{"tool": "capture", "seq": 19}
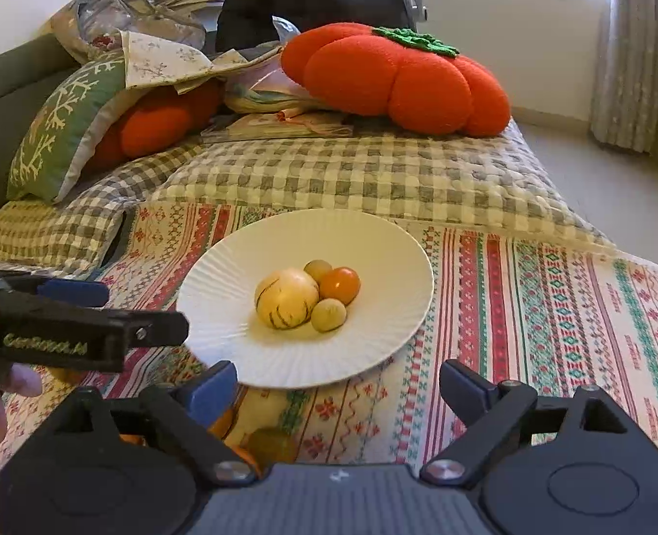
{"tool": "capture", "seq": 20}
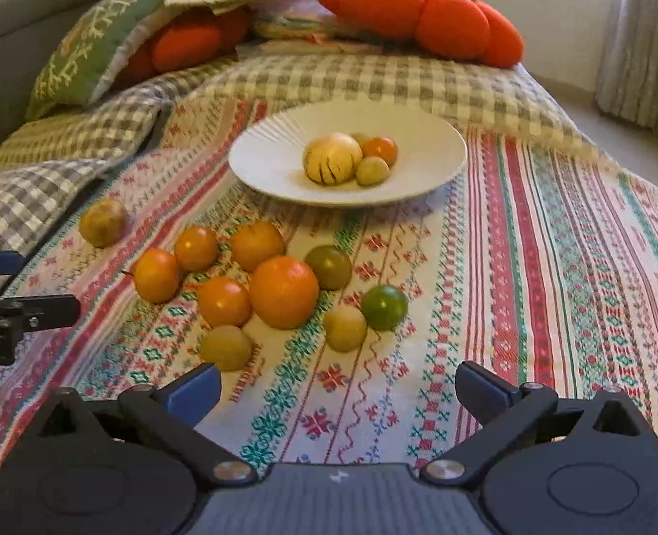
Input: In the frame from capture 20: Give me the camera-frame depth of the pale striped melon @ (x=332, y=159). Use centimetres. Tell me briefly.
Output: The depth is 30.1 centimeters.
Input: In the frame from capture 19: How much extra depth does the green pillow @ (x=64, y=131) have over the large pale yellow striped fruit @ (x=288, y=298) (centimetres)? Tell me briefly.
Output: Roughly 13.7 centimeters farther from the camera.
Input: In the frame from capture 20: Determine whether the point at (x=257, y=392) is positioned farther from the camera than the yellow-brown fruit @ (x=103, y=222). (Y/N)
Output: N
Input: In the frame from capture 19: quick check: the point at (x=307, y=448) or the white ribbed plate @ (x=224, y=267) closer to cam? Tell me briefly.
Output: It looks like the point at (x=307, y=448) is nearer.
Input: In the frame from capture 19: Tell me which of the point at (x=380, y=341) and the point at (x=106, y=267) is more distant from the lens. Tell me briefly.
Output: the point at (x=106, y=267)
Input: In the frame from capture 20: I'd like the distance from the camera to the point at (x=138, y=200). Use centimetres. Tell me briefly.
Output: 35.5 centimeters or so.
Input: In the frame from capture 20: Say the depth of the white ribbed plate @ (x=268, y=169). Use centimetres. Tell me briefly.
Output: 31.6 centimeters, roughly.
